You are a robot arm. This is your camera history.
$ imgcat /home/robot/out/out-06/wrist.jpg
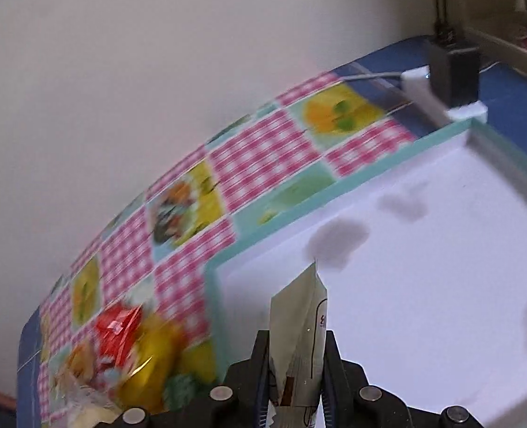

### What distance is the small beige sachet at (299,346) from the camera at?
8.3 cm.

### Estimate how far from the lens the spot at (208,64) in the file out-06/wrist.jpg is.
37.1 cm.

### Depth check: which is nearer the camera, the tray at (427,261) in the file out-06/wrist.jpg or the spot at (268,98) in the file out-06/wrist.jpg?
The tray at (427,261) in the file out-06/wrist.jpg.

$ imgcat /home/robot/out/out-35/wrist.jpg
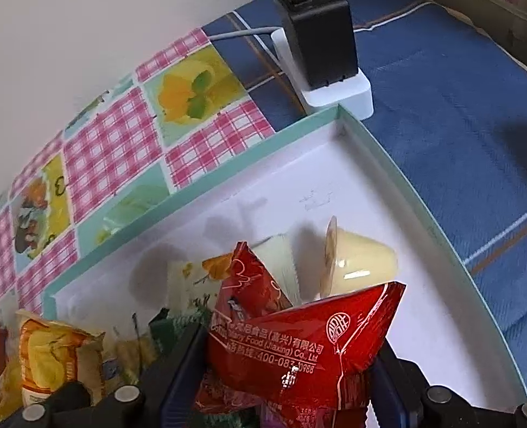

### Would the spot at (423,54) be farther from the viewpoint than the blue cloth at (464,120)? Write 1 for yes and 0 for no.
1

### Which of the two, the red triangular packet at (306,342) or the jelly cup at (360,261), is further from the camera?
The jelly cup.

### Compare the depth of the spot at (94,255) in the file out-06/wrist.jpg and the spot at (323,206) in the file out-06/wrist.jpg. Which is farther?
The spot at (94,255) in the file out-06/wrist.jpg.

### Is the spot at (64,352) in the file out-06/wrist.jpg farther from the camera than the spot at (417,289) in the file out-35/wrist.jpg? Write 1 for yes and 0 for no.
1

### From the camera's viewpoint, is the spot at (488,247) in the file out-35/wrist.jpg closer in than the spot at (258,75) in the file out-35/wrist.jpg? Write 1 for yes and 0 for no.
1

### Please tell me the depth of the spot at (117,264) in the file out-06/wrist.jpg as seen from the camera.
40.0 cm.

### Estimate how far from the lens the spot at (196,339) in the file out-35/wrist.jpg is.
9.9 cm.

